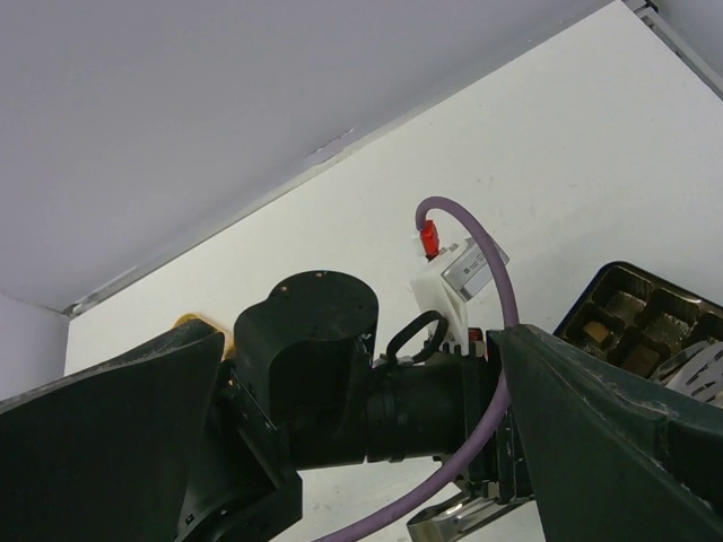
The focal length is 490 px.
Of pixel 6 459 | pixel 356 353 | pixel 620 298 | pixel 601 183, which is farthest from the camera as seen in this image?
pixel 601 183

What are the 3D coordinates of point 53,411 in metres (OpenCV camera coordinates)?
(-0.049, 0.022, 0.078)

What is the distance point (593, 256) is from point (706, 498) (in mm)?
521

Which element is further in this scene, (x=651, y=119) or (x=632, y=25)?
(x=632, y=25)

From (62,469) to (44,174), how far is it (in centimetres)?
81.8

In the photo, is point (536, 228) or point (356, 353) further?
point (536, 228)

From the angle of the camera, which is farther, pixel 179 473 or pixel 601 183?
pixel 601 183

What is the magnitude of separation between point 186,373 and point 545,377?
0.089 meters

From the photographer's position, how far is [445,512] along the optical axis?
0.302 metres

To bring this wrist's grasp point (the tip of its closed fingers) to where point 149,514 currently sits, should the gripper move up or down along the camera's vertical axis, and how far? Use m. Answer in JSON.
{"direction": "down", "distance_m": 0.034}

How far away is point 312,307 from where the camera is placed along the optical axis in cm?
24.4

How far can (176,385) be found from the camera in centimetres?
11.9

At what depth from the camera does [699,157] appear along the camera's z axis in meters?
0.524

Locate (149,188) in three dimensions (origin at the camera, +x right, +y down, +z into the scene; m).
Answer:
(-0.351, -0.138, 0.816)

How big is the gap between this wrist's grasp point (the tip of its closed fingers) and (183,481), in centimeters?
6.2

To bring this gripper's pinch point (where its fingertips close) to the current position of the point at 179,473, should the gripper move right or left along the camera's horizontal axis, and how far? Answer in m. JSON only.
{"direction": "left", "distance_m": 0.044}

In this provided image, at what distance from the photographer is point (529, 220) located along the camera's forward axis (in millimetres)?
591

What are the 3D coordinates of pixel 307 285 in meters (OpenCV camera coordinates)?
(-0.028, 0.007, 0.258)

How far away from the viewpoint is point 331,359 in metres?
0.238

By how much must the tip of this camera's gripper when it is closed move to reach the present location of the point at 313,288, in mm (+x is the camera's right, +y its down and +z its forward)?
(-24, -9, 106)

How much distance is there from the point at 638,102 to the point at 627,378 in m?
0.609

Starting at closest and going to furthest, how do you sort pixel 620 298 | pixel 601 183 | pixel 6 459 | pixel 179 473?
1. pixel 6 459
2. pixel 179 473
3. pixel 620 298
4. pixel 601 183

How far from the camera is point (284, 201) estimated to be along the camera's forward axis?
0.823 m

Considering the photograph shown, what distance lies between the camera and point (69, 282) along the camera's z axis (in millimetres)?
965

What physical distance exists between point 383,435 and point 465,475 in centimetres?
5.5

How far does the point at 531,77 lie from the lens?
2.224 feet

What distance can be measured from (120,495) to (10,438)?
0.112ft
